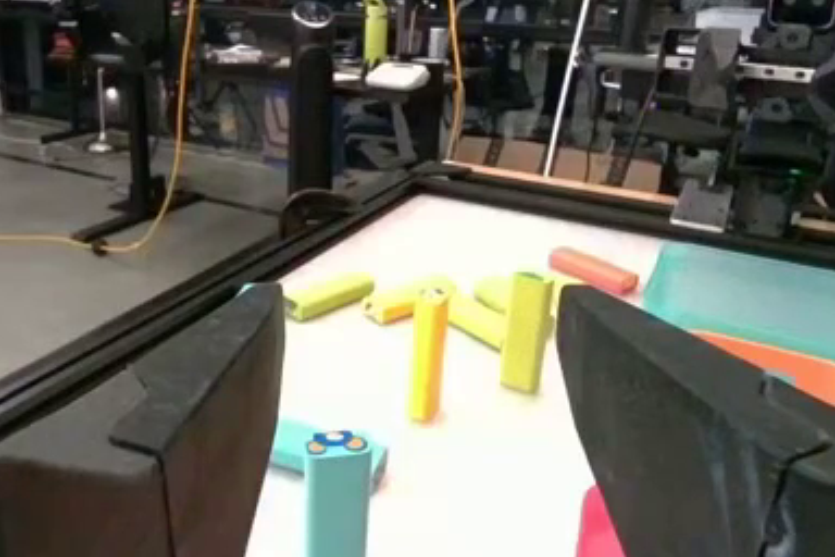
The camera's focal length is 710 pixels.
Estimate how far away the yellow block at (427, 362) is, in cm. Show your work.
Actual size ≈ 7.8 cm
Edges: (423, 421), (432, 291)
Size in pixels = sqrt((432 - 423)^2 + (421 - 291)^2) = 130 px
Depth = focal length * actual size / size in pixels = 710 * 7.8 / 130 = 42.6 cm
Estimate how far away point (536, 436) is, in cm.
39.9
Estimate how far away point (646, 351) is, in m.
0.079
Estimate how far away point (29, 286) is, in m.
2.659
